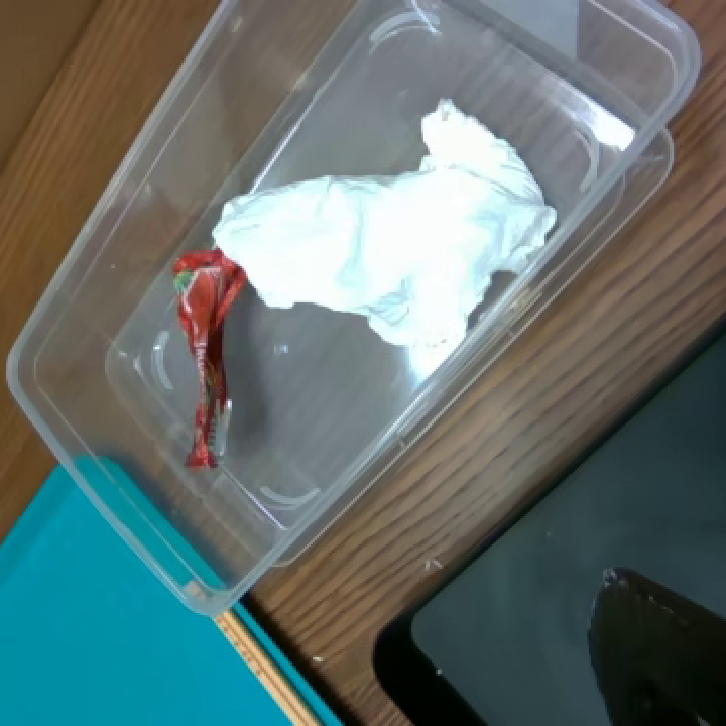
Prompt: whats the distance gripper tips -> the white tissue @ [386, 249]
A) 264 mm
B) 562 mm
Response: A

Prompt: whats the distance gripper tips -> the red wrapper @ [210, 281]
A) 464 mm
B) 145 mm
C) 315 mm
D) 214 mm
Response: C

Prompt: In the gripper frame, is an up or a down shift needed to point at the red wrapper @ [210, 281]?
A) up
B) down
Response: B

